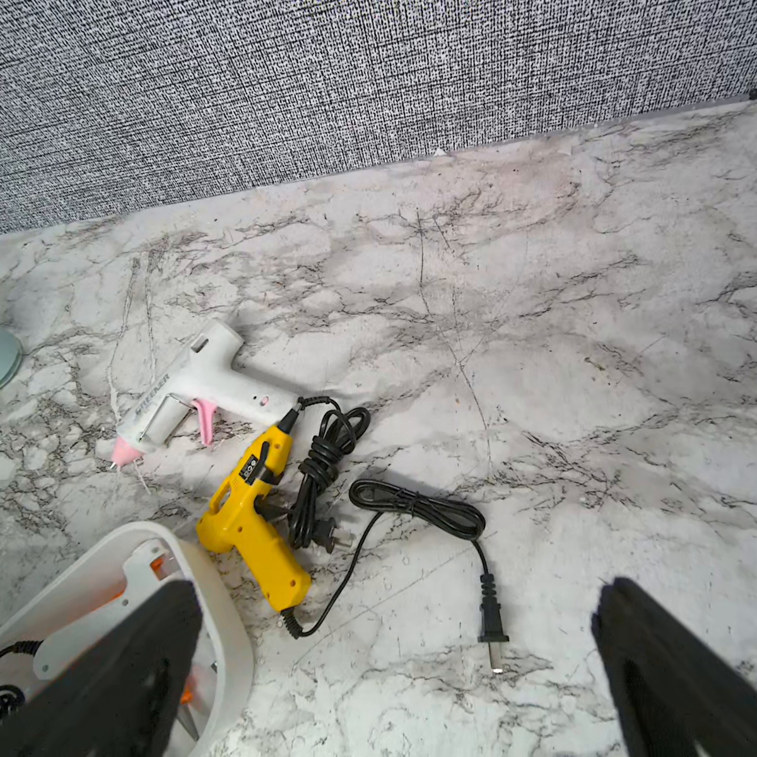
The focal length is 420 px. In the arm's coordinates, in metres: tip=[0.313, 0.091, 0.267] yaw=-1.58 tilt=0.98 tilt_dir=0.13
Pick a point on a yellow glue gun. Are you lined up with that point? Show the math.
Yellow glue gun: at (253, 525)
Where the gripper would land if lowered vertically: (467, 615)
Offset right in the picture ≈ -0.171 m
Offset up in the picture ≈ 0.060 m
Picture right, in the arm's axes = (cos(yaw), sin(yaw)) = (cos(-1.58), sin(-1.58)) = (-0.009, -1.000)
Picture up, in the arm's axes = (-sin(yaw), cos(yaw)) = (1.000, -0.009)
Move = offset right × picture right + offset up × picture up = -0.171 × (-0.009, -1.000) + 0.060 × (1.000, -0.009) = (0.062, 0.170) m
Goal = tip + move = (0.313, 0.091) + (0.062, 0.170) = (0.375, 0.261) m
Length of the move = √(0.062² + 0.170²) = 0.181 m
Lined up (within 0.02 m)? 0.181 ≥ 0.02, so no
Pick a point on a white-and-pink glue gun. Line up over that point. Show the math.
White-and-pink glue gun: at (228, 386)
Where the gripper would land if lowered vertically: (467, 615)
Offset right in the picture ≈ -0.216 m
Offset up in the picture ≈ 0.181 m
Picture right, in the arm's axes = (cos(yaw), sin(yaw)) = (cos(-1.58), sin(-1.58)) = (-0.009, -1.000)
Picture up, in the arm's axes = (-sin(yaw), cos(yaw)) = (1.000, -0.009)
Move = offset right × picture right + offset up × picture up = -0.216 × (-0.009, -1.000) + 0.181 × (1.000, -0.009) = (0.183, 0.214) m
Goal = tip + move = (0.313, 0.091) + (0.183, 0.214) = (0.496, 0.305) m
Length of the move = √(0.183² + 0.214²) = 0.282 m
Lined up before moving (within 0.02 m)? 0.282 ≥ 0.02, so no
